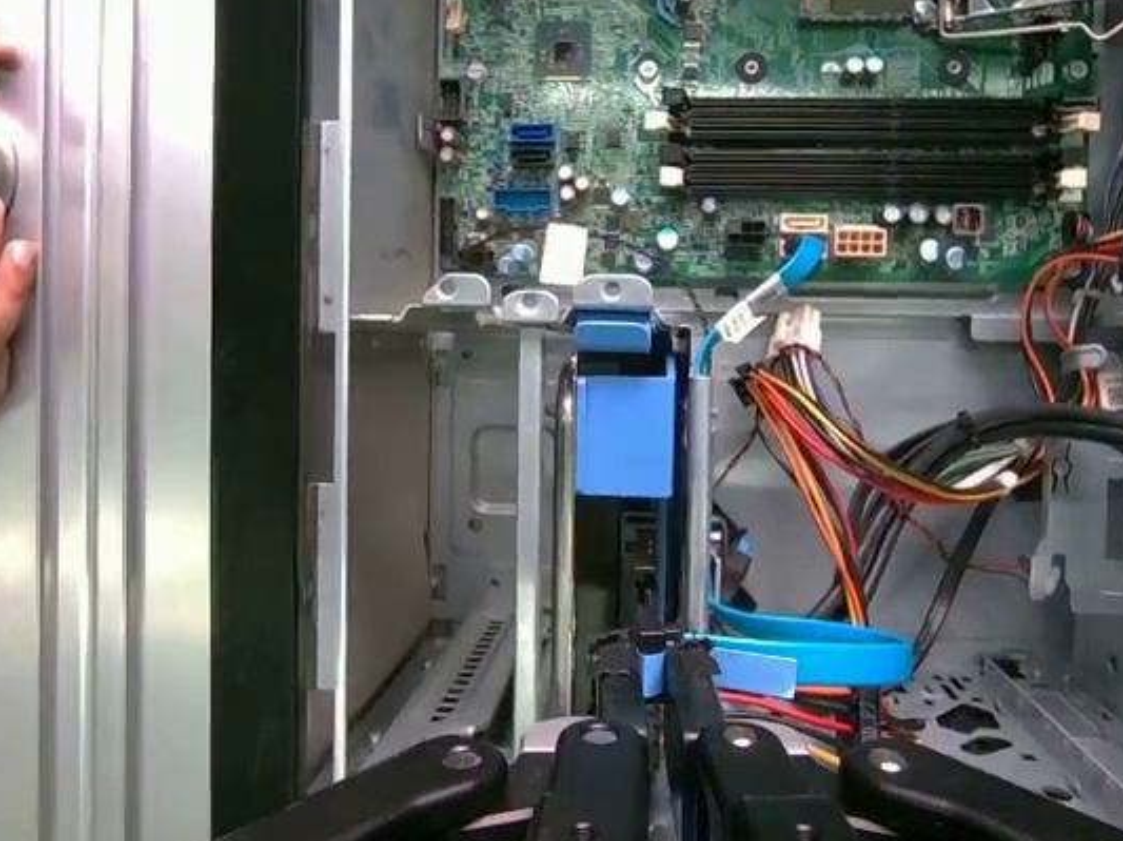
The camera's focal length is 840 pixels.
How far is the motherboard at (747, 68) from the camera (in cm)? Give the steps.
Real size ≈ 24.8 cm
Opposite edges: (441, 68), (1092, 68)
Apparent size = 1092 − 441 = 651 px
Depth = focal length × real size ÷ apparent size = 840 × 24.8 ÷ 651 = 32.0 cm
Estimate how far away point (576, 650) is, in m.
0.191
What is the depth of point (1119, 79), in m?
0.318
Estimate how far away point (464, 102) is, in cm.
32.3
